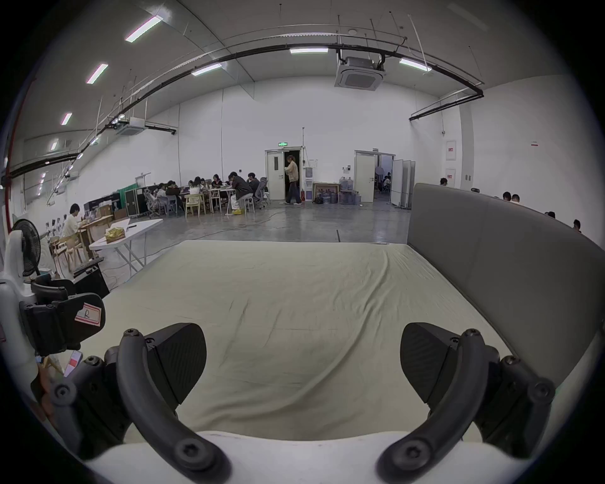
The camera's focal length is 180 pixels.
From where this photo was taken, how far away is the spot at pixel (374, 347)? Around 0.49 m.
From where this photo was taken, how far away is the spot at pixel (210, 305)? Around 0.68 m.
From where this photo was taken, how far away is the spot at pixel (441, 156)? Around 5.78 m.
